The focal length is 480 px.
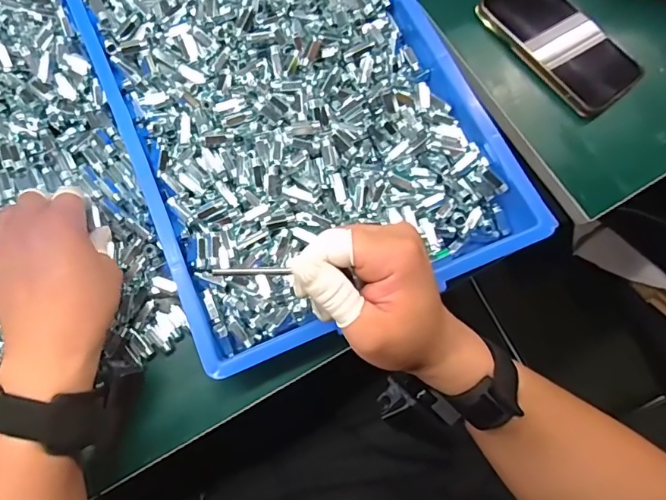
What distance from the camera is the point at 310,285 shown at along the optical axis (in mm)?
286

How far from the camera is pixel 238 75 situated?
0.403 meters

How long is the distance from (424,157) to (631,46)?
24.9 centimetres

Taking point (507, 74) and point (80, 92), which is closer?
point (80, 92)

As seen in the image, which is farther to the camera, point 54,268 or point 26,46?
point 26,46

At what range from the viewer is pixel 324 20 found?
428 mm

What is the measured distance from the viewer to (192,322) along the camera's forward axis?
1.128 feet

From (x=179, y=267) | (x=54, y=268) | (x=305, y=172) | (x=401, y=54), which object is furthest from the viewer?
(x=401, y=54)

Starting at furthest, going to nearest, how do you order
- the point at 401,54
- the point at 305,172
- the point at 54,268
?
the point at 401,54 → the point at 305,172 → the point at 54,268

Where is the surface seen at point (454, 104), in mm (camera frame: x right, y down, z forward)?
(101, -126, 431)

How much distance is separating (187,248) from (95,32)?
21.1 cm

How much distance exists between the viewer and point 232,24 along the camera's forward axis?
0.403m

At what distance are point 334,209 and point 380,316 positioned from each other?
14.0 centimetres

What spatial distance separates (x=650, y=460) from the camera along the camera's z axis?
379 millimetres

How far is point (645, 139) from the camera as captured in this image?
489 mm

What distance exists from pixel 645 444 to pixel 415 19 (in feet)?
1.235

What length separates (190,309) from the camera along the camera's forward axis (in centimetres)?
34.5

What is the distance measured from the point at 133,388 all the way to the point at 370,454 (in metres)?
0.260

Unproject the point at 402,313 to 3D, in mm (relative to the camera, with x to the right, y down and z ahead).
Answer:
(38, 37, 292)

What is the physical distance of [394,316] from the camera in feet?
0.952

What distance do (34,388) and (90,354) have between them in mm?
36

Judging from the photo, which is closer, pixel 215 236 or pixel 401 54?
pixel 215 236

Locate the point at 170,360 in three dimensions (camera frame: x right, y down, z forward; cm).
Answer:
(-13.5, 9.1, 37.8)
